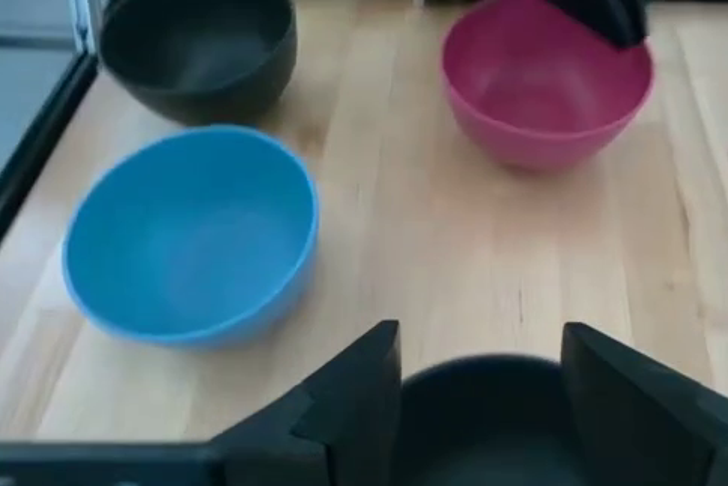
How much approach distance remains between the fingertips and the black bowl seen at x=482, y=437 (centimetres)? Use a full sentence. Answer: The gripper's remaining advance to be level with the black bowl seen at x=482, y=437 is 11.6 centimetres.
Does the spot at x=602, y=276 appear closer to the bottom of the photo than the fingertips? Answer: No.
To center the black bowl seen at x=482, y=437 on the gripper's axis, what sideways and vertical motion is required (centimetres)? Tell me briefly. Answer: Move the gripper 1.8 centimetres right and 11.7 centimetres down.
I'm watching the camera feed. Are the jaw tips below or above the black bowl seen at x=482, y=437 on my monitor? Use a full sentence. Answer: The jaw tips appear above the black bowl seen at x=482, y=437 in the photo.
